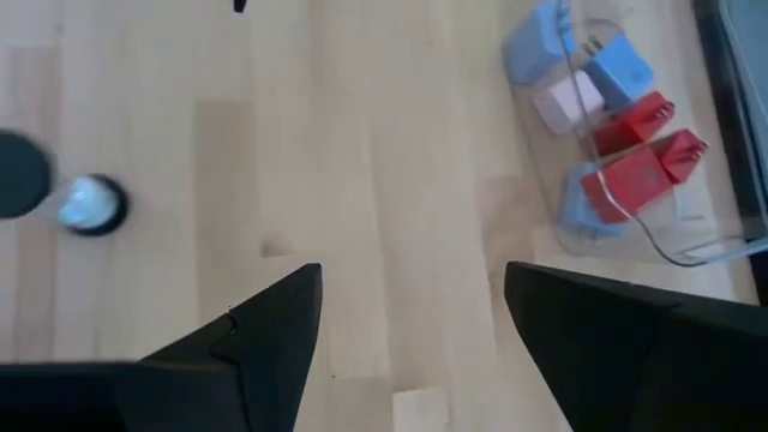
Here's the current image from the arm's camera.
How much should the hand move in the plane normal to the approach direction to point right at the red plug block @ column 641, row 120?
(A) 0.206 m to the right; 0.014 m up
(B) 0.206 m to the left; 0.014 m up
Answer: (A) 0.206 m to the right; 0.014 m up
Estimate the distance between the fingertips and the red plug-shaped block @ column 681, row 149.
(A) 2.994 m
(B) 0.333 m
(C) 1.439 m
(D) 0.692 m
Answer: (B) 0.333 m
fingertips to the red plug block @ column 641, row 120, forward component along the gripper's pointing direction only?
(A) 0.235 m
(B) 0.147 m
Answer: (A) 0.235 m
